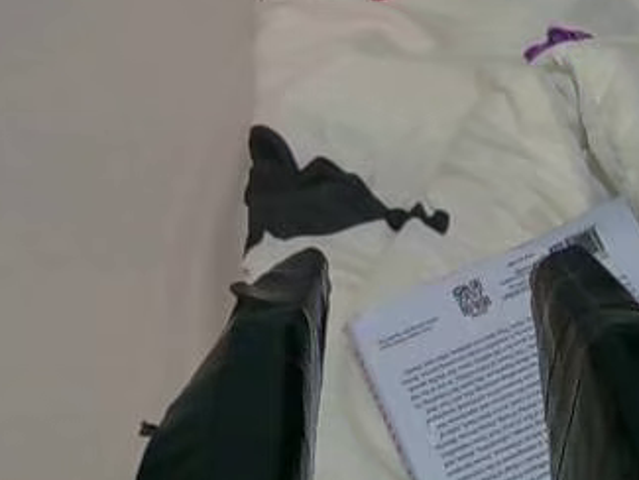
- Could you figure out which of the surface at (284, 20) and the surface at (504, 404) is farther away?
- the surface at (284, 20)
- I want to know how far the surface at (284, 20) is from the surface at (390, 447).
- 41.6 cm
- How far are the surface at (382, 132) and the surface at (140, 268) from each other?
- 19.0 cm
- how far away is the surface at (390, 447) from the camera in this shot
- 36.4 cm
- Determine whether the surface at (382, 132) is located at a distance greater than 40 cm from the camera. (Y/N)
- Y
